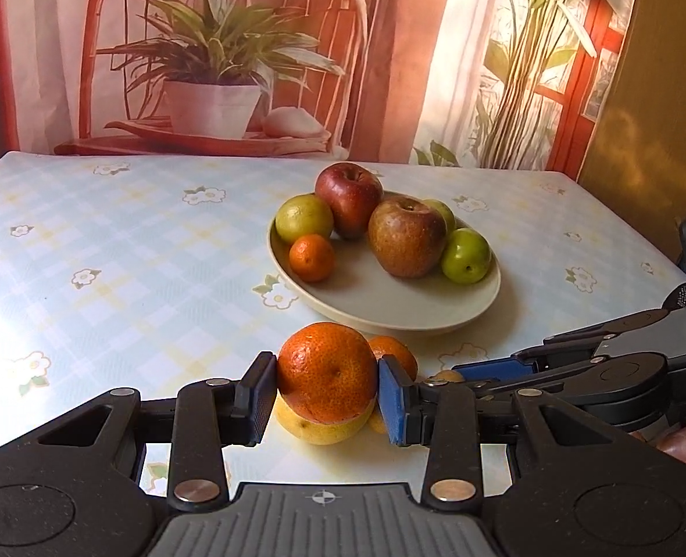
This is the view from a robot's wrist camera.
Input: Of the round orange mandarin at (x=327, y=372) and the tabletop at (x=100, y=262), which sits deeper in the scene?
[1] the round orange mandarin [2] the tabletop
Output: 2
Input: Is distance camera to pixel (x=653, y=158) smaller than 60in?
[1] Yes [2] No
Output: 1
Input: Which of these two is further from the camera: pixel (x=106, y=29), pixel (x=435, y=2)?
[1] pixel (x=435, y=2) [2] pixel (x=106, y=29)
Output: 1
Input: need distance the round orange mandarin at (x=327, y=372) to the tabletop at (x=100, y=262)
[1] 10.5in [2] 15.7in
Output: 1
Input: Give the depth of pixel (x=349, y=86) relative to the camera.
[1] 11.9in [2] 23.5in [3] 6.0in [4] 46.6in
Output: 2
